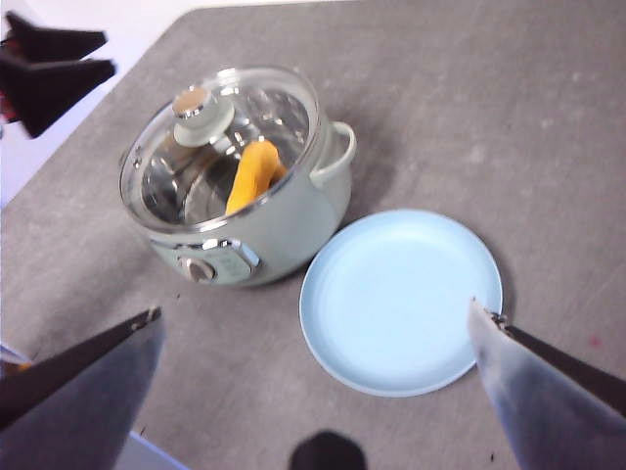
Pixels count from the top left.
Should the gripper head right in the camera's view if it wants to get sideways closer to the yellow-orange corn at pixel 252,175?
no
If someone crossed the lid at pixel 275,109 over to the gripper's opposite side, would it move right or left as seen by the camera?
right
